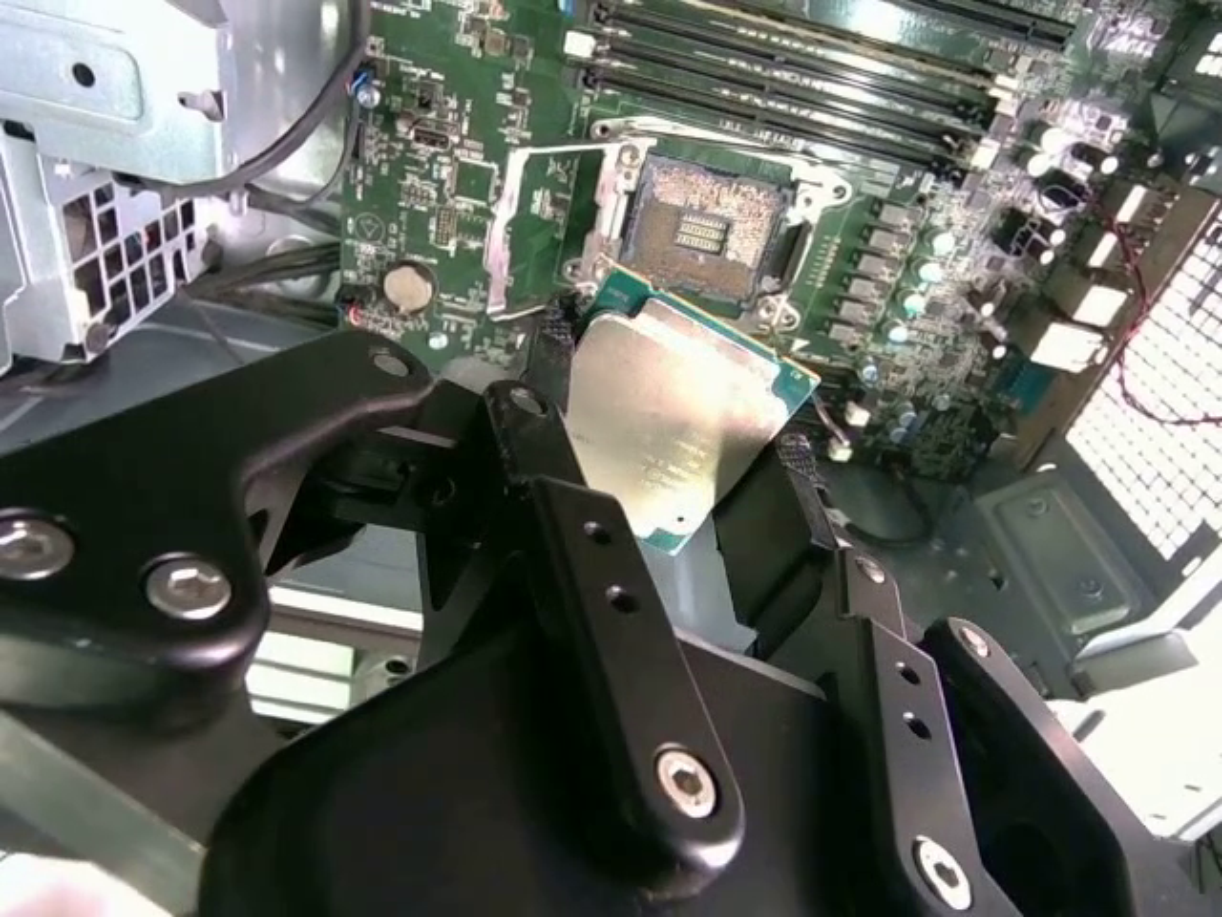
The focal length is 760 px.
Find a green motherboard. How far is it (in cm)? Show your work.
Location: (867, 180)
Edges: (344, 239), (1140, 239)
Size in the image = 1140 - 344 = 796 px
True size ≈ 31.2 cm
Distance from the camera = focal length · true size / size in the image = 760 · 31.2 / 796 = 29.8 cm
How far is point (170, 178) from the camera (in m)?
0.22
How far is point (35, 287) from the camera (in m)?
0.24
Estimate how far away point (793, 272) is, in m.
0.31
